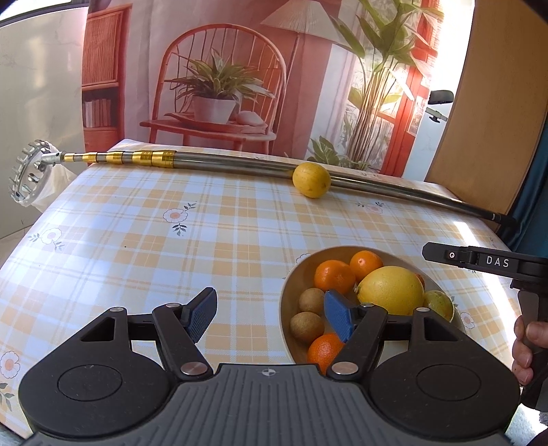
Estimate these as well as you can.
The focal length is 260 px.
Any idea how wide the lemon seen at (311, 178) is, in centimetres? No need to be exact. Best guess: 6 cm.
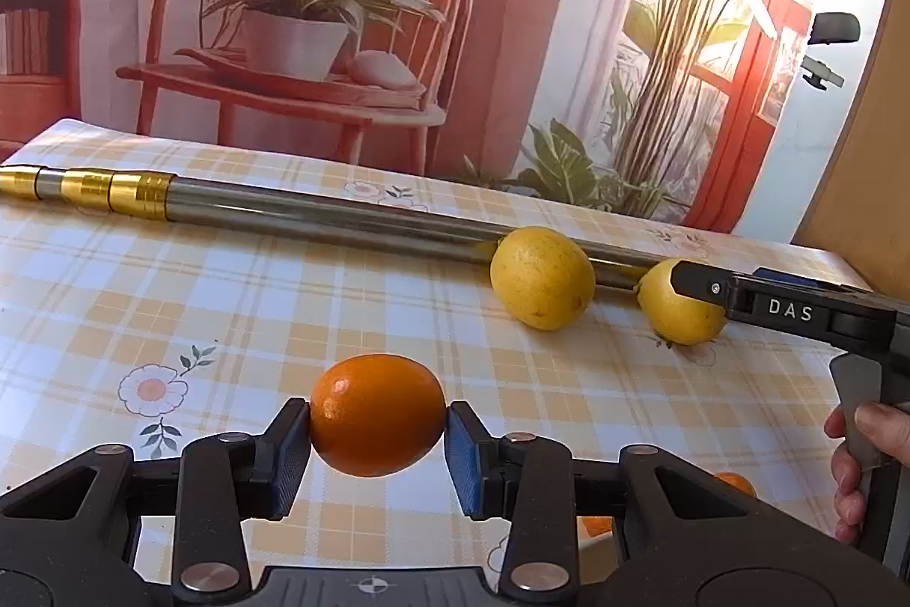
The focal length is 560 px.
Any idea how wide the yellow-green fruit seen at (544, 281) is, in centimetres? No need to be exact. Best guess: 6 cm.
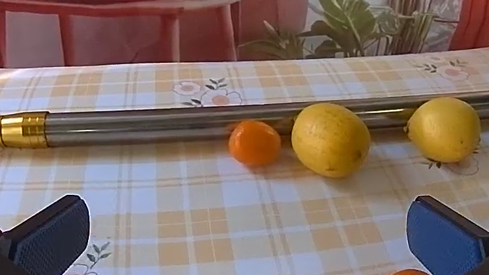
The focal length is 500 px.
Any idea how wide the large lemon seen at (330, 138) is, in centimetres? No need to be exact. Best guess: 6 cm.
